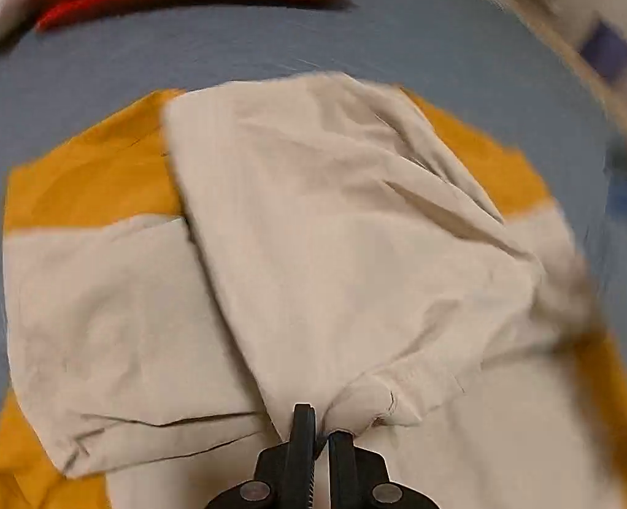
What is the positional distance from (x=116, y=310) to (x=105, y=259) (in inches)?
1.66

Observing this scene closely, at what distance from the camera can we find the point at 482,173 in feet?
1.31

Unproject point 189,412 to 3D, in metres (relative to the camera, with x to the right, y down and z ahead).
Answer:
(-0.082, 0.100, 0.220)

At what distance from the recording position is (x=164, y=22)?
1.604ft

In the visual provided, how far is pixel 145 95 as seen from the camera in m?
0.38

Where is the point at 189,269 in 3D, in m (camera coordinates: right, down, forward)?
(-0.089, 0.009, 0.262)

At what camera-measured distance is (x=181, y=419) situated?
0.719 ft

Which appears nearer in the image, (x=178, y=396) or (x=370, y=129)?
(x=178, y=396)

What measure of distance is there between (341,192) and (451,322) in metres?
0.12

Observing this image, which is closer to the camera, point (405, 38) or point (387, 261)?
point (387, 261)

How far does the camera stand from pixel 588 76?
0.84 m

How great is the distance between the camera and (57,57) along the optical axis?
16.13 inches

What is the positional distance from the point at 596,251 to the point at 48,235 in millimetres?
636

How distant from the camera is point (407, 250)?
0.25 m

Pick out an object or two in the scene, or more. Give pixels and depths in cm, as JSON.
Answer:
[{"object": "gathered beige sleeve", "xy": [356, 270], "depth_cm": 23.7}]

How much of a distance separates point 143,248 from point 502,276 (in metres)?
0.27

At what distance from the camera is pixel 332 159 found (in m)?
0.28
